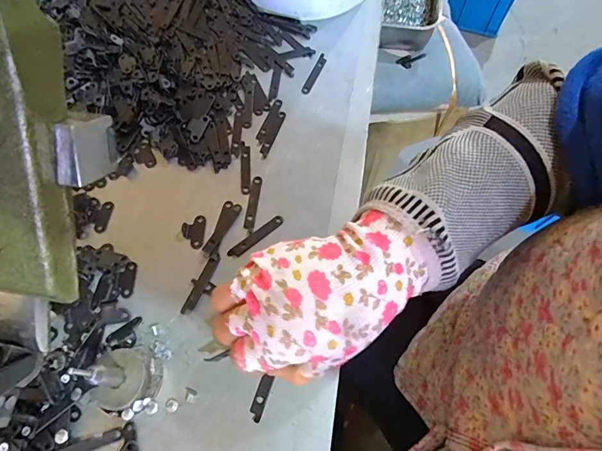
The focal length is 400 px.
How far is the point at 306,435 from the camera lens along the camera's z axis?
273 millimetres

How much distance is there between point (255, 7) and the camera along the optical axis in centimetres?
44.5

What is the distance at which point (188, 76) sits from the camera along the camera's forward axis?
0.40 meters

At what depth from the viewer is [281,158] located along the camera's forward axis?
14.40 inches

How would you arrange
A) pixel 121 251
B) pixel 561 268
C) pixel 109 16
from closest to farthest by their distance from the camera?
1. pixel 561 268
2. pixel 121 251
3. pixel 109 16

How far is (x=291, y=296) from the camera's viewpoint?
22.8cm

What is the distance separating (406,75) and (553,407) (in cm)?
64.6

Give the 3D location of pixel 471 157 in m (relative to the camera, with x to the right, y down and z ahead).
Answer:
(0.115, -0.046, 0.268)

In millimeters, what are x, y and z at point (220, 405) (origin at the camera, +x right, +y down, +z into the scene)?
(-56, 127, 279)

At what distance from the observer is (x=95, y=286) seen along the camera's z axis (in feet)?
1.04

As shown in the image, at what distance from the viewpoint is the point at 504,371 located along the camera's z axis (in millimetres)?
244

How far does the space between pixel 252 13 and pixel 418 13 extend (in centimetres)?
49.1

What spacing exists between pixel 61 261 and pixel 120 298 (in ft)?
0.60

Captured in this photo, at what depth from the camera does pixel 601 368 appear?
185mm

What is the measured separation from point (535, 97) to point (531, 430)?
220 mm

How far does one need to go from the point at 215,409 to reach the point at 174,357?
0.05 meters

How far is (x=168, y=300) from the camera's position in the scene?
1.018ft

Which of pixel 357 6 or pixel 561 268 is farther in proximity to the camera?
pixel 357 6

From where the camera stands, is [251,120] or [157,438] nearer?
[157,438]

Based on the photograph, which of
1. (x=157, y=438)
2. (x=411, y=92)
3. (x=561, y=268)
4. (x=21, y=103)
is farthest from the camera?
(x=411, y=92)

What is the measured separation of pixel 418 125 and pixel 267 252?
694mm

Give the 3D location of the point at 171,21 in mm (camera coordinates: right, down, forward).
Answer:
(-138, -218, 424)

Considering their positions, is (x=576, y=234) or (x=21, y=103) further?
(x=576, y=234)
